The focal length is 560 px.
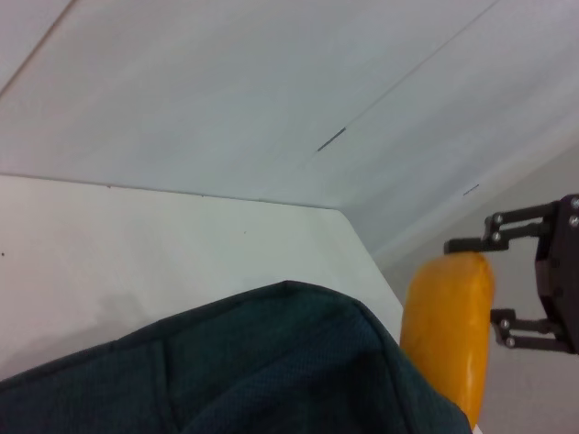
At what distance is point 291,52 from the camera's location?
44.9 cm

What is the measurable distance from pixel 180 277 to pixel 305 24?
0.782 feet

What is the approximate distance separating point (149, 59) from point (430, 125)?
18.72 inches

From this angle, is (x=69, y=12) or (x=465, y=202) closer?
(x=69, y=12)

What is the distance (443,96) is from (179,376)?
49.3cm

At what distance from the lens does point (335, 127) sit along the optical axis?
61.5 cm

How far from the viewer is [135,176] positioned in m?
0.50

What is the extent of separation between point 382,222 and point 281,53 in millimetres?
705

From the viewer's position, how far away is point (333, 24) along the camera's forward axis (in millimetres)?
442

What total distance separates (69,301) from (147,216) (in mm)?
135

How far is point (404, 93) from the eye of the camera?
62.4 cm

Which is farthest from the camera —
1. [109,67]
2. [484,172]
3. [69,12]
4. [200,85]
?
[484,172]

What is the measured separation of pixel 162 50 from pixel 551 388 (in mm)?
1354

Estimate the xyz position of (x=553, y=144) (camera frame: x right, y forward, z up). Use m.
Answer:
(0.572, 1.231, 0.157)

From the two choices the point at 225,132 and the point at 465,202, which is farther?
the point at 465,202

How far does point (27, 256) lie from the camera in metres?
0.38

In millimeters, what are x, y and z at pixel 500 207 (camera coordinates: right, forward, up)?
(528, 1418, 23)

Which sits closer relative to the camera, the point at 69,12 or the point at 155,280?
the point at 69,12

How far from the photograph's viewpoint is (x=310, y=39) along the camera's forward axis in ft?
1.47

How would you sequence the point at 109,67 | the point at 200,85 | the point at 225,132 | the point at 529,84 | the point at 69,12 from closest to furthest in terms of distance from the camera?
the point at 69,12 → the point at 109,67 → the point at 200,85 → the point at 225,132 → the point at 529,84

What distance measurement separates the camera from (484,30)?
0.58m

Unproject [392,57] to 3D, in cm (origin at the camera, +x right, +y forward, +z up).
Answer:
(9.8, 53.7, 15.2)

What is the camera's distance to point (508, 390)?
4.639 ft
